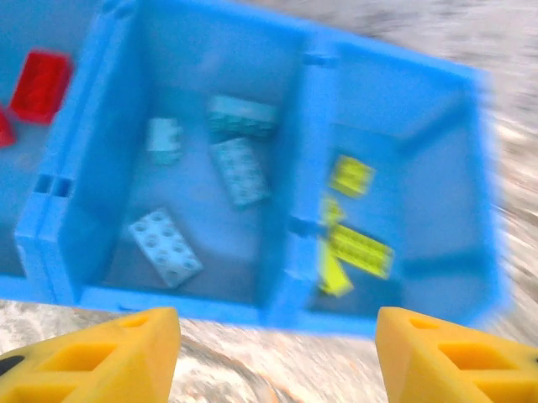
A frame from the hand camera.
Question: How far in front of the tool tip does the red brick sit along the approach axis, ignoring sideways offset, in cm? A rough figure will do.
Answer: 23 centimetres

Question: How far must I translate sideways so my jaws align with the red brick, in cm? A rough figure will do.
Answer: Left by 21 centimetres

